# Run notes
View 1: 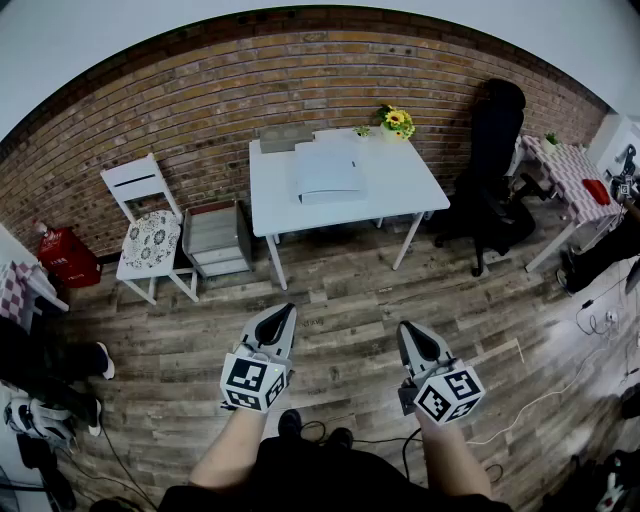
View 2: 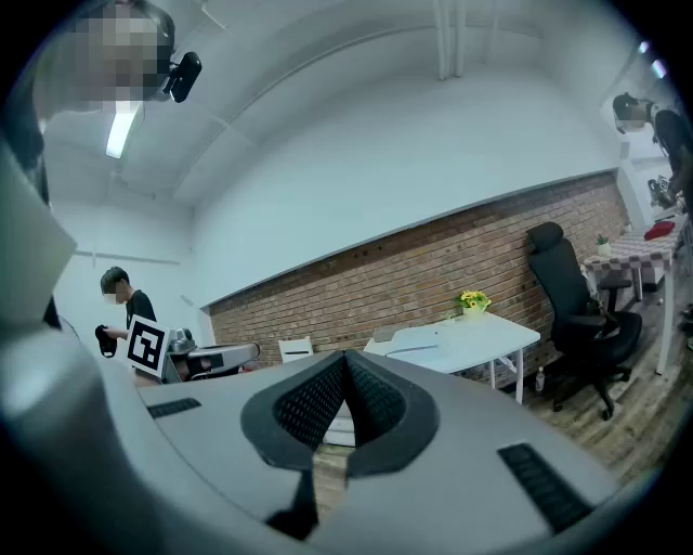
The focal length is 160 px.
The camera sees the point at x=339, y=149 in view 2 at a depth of 45 inches.
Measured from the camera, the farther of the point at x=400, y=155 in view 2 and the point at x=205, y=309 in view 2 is the point at x=205, y=309 in view 2.
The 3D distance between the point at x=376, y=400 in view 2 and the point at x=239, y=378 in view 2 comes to 3 inches.
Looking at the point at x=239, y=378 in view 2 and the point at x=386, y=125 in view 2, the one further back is the point at x=386, y=125 in view 2.
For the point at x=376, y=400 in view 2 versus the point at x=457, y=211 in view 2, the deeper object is the point at x=457, y=211 in view 2.
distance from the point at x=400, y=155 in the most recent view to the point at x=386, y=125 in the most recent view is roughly 14 inches
